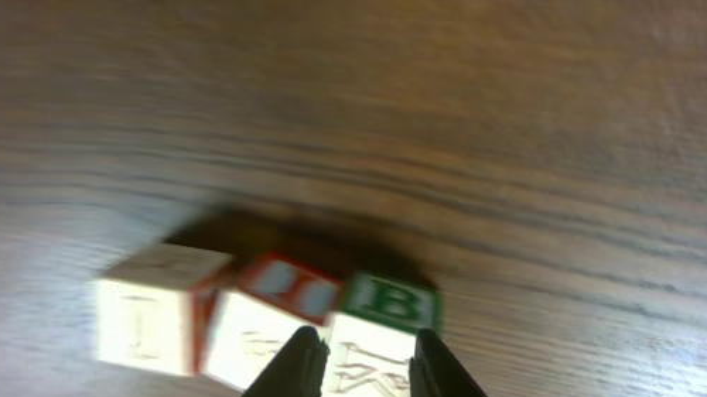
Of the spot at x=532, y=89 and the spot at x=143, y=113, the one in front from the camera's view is the spot at x=532, y=89.
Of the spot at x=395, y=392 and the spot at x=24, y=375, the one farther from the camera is the spot at x=24, y=375.
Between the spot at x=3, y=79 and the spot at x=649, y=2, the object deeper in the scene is the spot at x=3, y=79.
